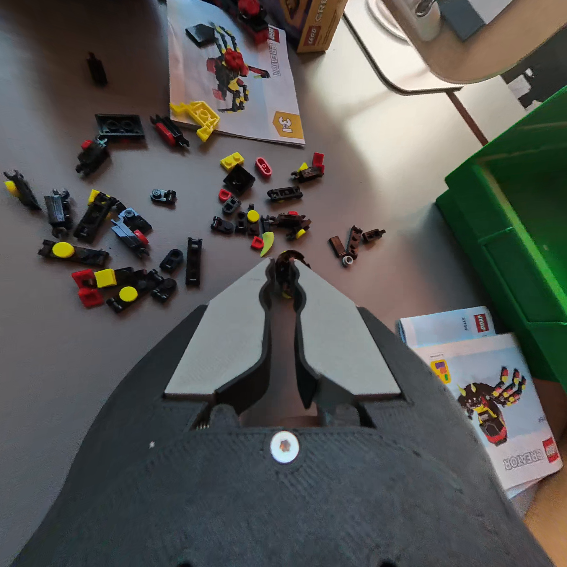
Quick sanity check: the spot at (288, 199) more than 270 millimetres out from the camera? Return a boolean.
false

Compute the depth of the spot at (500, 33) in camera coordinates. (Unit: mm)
181 millimetres

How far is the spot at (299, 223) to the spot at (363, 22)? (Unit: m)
0.301 metres

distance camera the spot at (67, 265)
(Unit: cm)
12.5 centimetres

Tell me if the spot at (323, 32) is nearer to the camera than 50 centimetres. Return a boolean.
true

